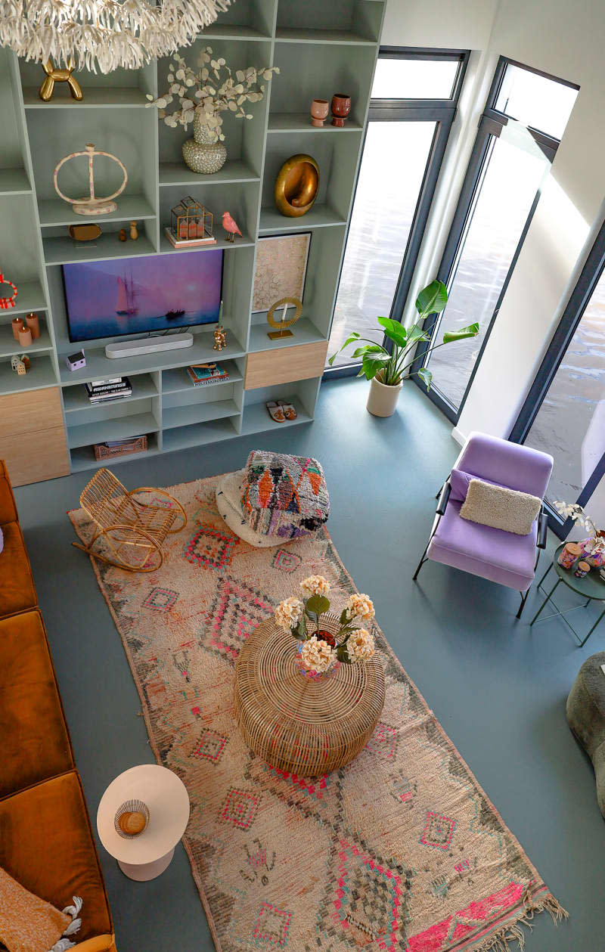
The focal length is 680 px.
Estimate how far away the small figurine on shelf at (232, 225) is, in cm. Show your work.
Edges: (226, 211), (239, 237)
Actual size ≈ 18.4 cm
Apparent size = √((239 - 226)² + (237 - 211)²) = 29 px
Depth = focal length · actual size / apparent size = 680 · 18.4 / 29 = 431.4 cm
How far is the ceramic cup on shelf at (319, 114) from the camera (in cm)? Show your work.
Edges: (319, 99), (319, 127)
Actual size ≈ 16.9 cm
Apparent size = 127 - 99 = 28 px
Depth = focal length · actual size / apparent size = 680 · 16.9 / 28 = 410.4 cm
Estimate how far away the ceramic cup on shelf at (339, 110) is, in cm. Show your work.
Edges: (342, 94), (338, 126)
Actual size ≈ 20.1 cm
Apparent size = √((342 - 338)² + (126 - 94)²) = 32 px
Depth = focal length · actual size / apparent size = 680 · 20.1 / 32 = 427.1 cm
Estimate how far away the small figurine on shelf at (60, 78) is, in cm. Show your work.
Edges: (39, 92), (82, 92)
Actual size ≈ 21.4 cm
Apparent size = 82 - 39 = 43 px
Depth = focal length · actual size / apparent size = 680 · 21.4 / 43 = 338.4 cm
